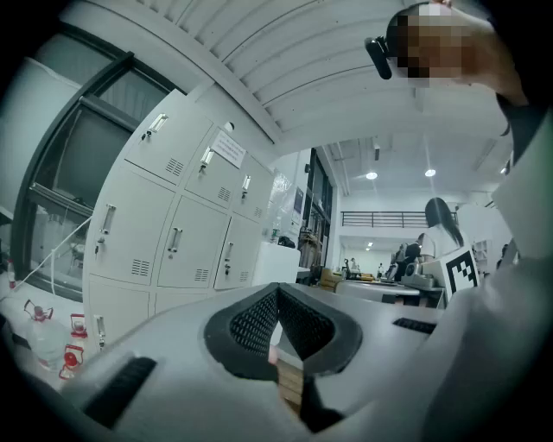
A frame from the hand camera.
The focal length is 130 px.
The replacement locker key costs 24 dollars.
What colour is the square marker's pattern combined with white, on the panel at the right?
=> Black
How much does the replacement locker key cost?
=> 24 dollars
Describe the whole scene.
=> This is a wide fisheye view of an indoor workspace with a bank of metal storage units and dark-framed windows on the left. A gripper with dark jaws is in the foreground, and a person with blurred features leans in at the upper right. Further back are desks, a person with long dark hair and a railing under a bright ceiling.
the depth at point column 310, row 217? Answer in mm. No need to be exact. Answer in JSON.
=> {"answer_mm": 3716}
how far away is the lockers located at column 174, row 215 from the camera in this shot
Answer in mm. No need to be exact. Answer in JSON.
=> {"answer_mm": 486}
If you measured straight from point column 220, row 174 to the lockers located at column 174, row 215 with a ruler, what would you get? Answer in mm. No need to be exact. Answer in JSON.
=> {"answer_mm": 326}
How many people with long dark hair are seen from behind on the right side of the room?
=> Just one
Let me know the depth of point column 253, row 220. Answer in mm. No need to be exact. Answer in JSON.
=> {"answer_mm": 885}
